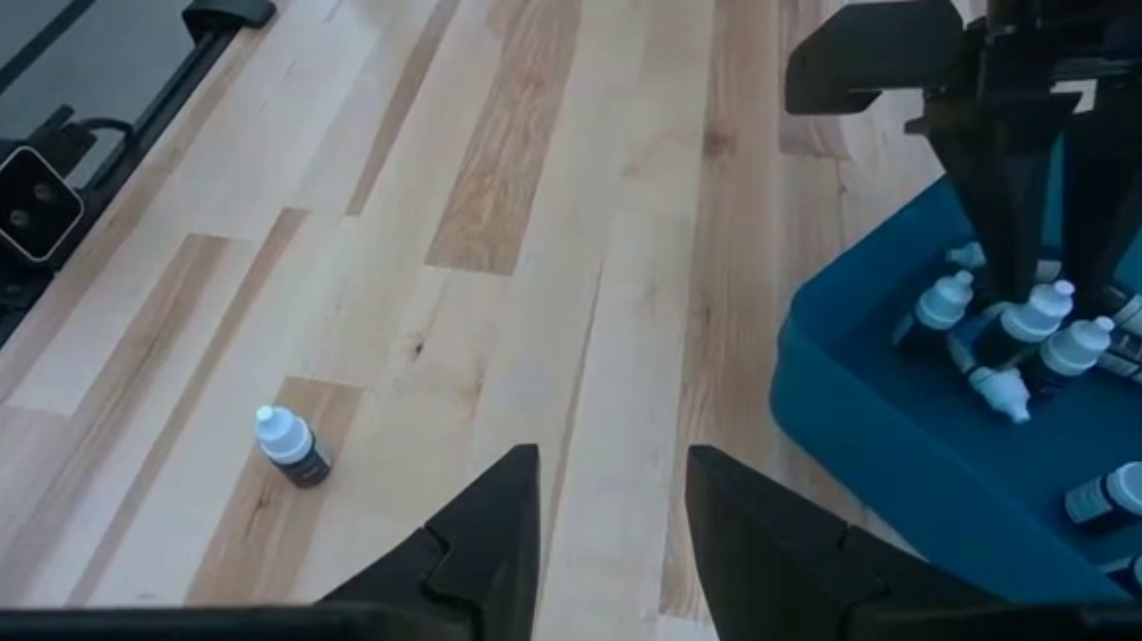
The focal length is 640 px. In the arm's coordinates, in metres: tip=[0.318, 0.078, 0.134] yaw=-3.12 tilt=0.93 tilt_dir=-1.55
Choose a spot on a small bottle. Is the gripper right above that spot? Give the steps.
Small bottle: pixel (937, 312)
Where the gripper would land: (577, 630)
Error right in the image ≈ 0.151 m
Error up in the image ≈ 0.117 m
Image right, in the arm's axes = (cos(yaw), sin(yaw)) = (cos(-3.12), sin(-3.12)) = (-1.000, -0.022)
Image up, in the arm's axes = (-sin(yaw), cos(yaw)) = (0.022, -1.000)
Move = error right × image right + error up × image up = 0.151 × (-1.000, -0.022) + 0.117 × (0.022, -1.000) = (-0.148, -0.120) m
Target = tip + move = (0.318, 0.078) + (-0.148, -0.120) = (0.170, -0.042) m
Length of the move = √((-0.148)² + (-0.120)²) = 0.191 m
Lined up (within 0.02 m)? 0.191 ≥ 0.02, so no
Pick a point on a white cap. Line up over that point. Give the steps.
White cap: pixel (285, 436)
Where the gripper would land: (577, 630)
Error right in the image ≈ -0.109 m
Error up in the image ≈ 0.060 m
Image right, in the arm's axes = (cos(yaw), sin(yaw)) = (cos(-3.12), sin(-3.12)) = (-1.000, -0.022)
Image up, in the arm's axes = (-sin(yaw), cos(yaw)) = (0.022, -1.000)
Move = error right × image right + error up × image up = -0.109 × (-1.000, -0.022) + 0.060 × (0.022, -1.000) = (0.110, -0.058) m
Target = tip + move = (0.318, 0.078) + (0.110, -0.058) = (0.428, 0.020) m
Length of the move = √(0.110² + (-0.058)²) = 0.124 m
Lined up before moving (within 0.02 m)? 0.124 ≥ 0.02, so no
